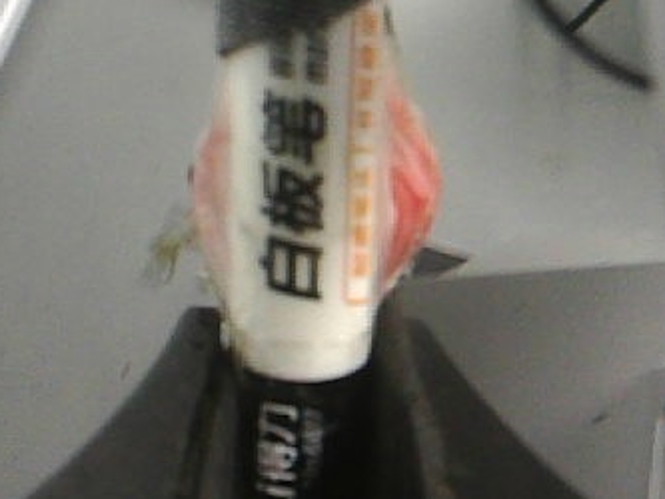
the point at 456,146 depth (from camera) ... 1.20m
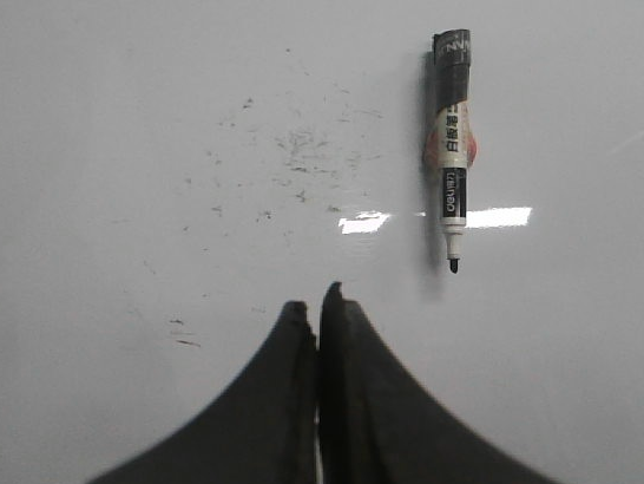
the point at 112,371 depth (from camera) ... 0.34m
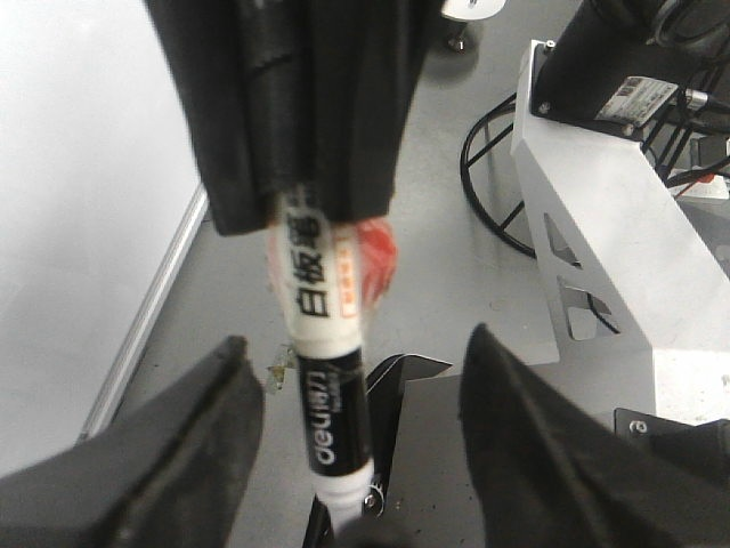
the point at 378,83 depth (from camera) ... 0.09m
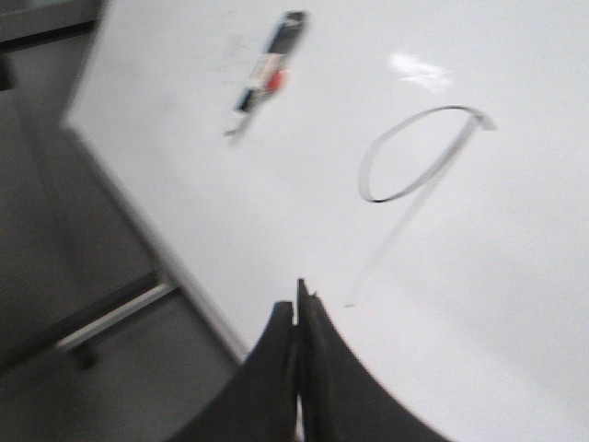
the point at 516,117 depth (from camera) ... 0.32m
